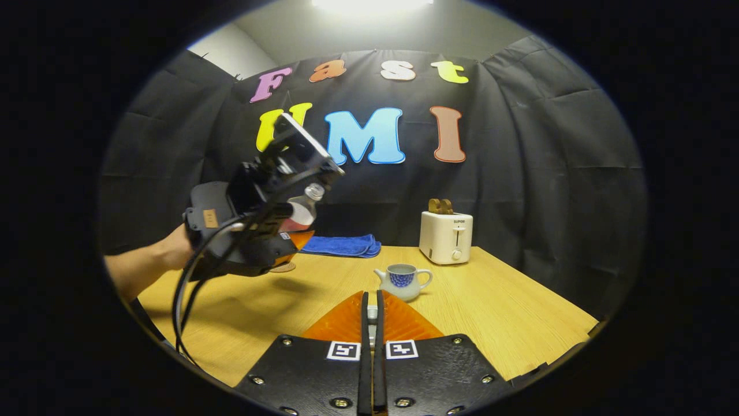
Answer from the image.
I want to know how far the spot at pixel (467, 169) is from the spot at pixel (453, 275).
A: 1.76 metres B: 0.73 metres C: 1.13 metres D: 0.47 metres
D
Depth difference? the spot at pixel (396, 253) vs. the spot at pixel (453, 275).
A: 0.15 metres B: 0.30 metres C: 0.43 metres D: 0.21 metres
D
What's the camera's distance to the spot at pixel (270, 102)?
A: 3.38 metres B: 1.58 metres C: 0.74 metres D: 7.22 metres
C
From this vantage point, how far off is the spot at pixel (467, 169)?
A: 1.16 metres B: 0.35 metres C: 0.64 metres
C
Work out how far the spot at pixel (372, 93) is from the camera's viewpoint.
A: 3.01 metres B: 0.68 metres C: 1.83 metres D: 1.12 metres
B
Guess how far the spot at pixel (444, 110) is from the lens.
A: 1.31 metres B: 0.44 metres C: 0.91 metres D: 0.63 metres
D
